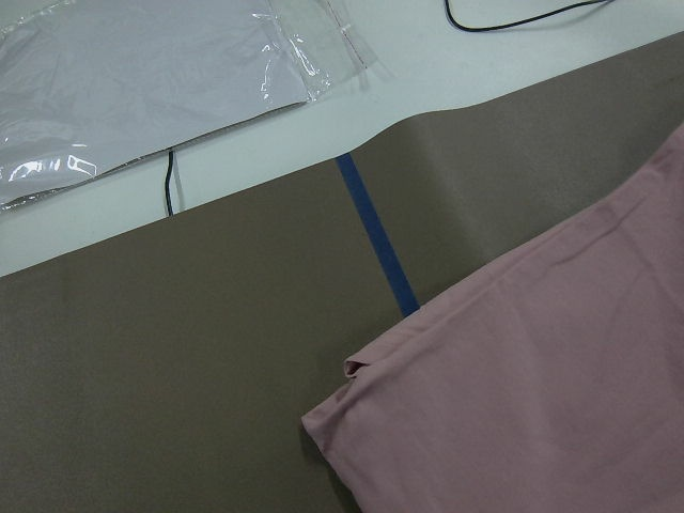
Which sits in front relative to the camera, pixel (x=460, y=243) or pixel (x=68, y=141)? pixel (x=460, y=243)
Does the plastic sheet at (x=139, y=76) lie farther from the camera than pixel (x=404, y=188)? yes
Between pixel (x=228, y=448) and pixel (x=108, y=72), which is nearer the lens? pixel (x=228, y=448)
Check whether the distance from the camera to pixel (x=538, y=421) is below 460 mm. yes
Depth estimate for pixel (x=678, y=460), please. 222 mm
